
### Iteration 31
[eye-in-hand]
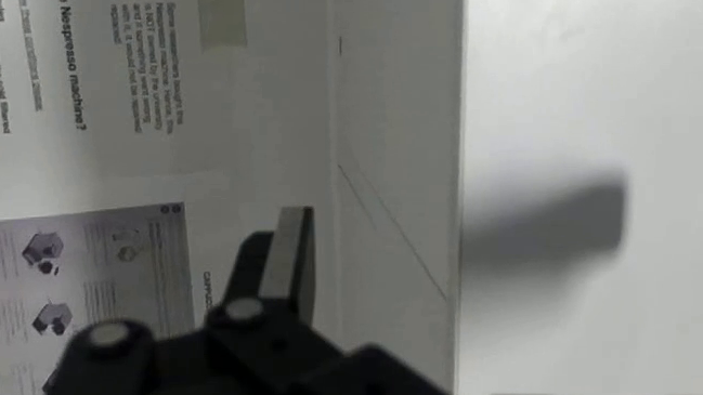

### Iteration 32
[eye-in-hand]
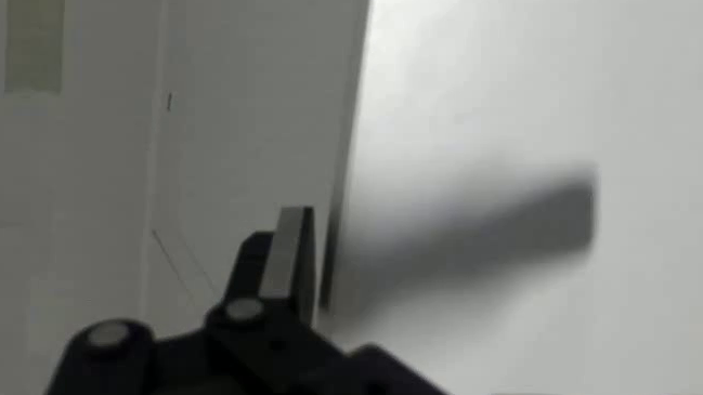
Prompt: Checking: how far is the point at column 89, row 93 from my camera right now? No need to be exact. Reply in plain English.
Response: Seen from the camera, the point at column 89, row 93 lies at a depth of 39 cm.

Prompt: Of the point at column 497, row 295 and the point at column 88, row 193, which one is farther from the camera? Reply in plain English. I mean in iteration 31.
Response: Of the point at column 88, row 193 and the point at column 497, row 295, the more remote from the camera is the point at column 88, row 193.

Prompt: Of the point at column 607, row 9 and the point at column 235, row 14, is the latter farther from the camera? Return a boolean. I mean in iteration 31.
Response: True

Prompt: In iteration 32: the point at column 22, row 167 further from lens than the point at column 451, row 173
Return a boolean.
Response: True

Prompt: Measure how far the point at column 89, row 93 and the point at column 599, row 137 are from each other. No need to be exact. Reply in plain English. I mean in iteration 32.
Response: The vector from the point at column 89, row 93 to the point at column 599, row 137 has a length of 30 cm.

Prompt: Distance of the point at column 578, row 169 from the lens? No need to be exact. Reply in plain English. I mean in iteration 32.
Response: By my estimate, the point at column 578, row 169 is 18 cm from the camera.

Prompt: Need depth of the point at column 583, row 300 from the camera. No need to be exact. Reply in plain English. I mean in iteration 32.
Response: The distance from the camera to the point at column 583, row 300 is 19 cm.

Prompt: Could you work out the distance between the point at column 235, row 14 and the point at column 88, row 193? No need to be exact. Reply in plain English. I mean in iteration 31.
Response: Taking depth into account, the point at column 235, row 14 and the point at column 88, row 193 are 14 cm apart.

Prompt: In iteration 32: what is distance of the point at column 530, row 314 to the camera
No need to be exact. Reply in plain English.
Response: The camera is separated from the point at column 530, row 314 by 18 cm.

